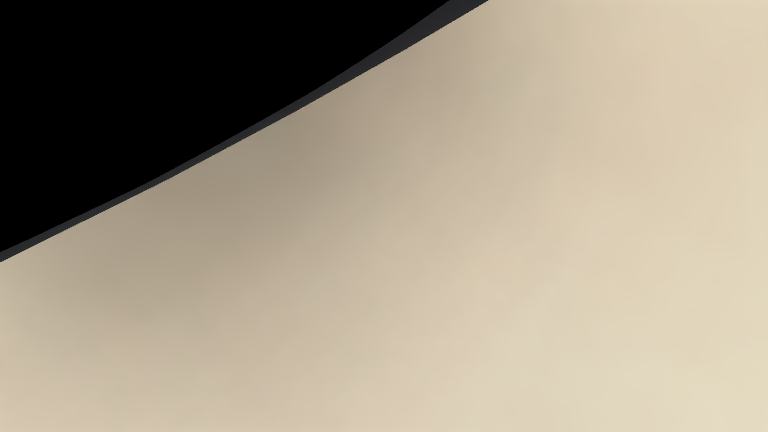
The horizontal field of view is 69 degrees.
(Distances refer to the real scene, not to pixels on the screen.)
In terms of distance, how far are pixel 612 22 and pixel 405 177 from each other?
109 millimetres

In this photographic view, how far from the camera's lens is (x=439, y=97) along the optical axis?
0.216 meters

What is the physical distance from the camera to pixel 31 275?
0.625ft

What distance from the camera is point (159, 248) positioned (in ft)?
0.647

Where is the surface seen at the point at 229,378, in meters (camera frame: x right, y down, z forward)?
(-0.055, 0.058, 0.198)

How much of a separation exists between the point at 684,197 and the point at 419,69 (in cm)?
12.0

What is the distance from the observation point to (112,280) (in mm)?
194

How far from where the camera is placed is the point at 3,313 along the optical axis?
0.618 feet

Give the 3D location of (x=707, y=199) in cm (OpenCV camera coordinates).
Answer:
(13.3, -0.7, 23.0)

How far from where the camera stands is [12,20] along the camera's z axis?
69mm

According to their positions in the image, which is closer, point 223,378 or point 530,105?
point 223,378

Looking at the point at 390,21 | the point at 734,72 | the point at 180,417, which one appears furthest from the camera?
the point at 734,72

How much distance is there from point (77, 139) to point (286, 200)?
6.30 inches

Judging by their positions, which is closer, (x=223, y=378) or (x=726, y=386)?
(x=223, y=378)

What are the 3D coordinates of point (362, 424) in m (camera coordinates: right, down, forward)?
(-0.008, 0.076, 0.203)

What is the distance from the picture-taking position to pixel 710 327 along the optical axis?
226 mm

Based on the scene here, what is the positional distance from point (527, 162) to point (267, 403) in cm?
13.3

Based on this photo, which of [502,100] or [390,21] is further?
[502,100]

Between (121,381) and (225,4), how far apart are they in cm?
16.2

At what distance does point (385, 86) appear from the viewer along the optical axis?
0.213 metres

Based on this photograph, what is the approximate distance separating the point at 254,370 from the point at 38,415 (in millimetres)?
72

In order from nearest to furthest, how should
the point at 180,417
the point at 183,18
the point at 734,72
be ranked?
the point at 183,18
the point at 180,417
the point at 734,72

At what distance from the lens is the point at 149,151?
0.037 meters
